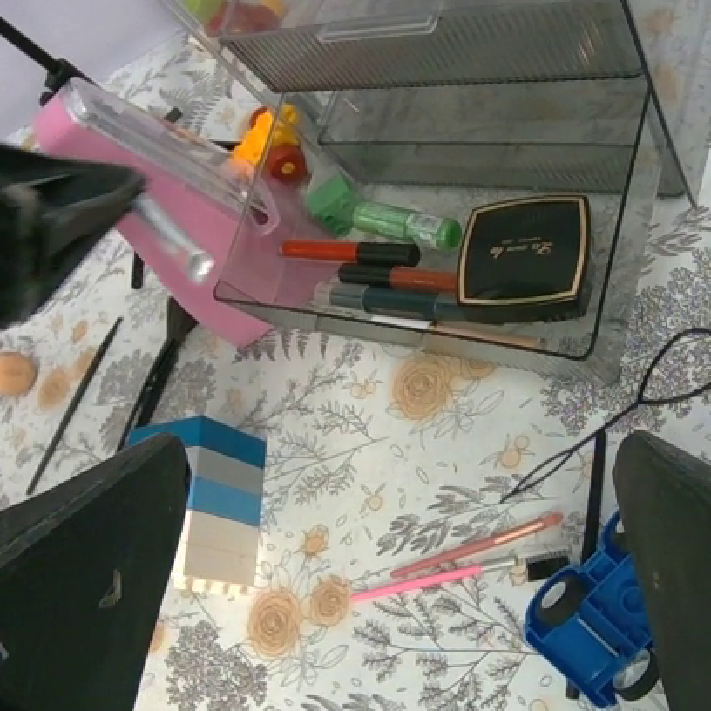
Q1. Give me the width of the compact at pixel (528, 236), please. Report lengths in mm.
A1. 65

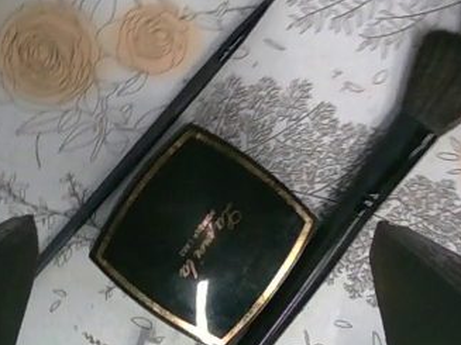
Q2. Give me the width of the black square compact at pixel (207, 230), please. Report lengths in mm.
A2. 65

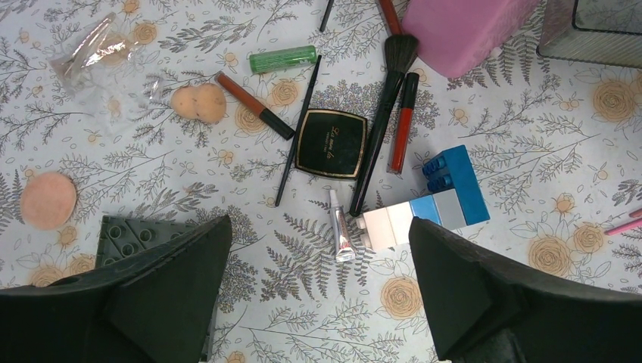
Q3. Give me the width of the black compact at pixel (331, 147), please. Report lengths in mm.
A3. 64

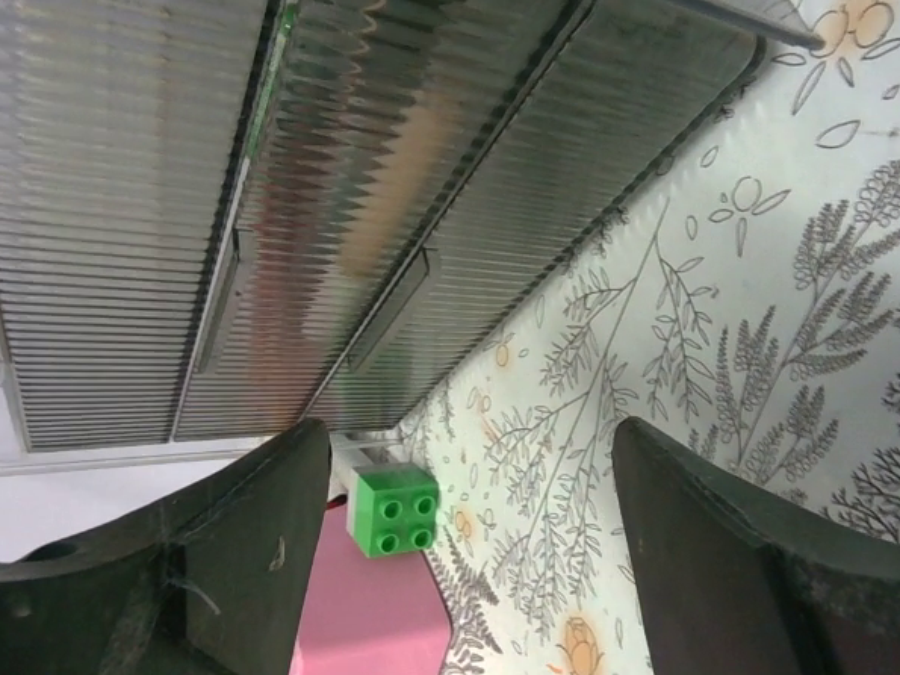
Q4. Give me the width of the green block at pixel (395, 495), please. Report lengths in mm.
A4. 38

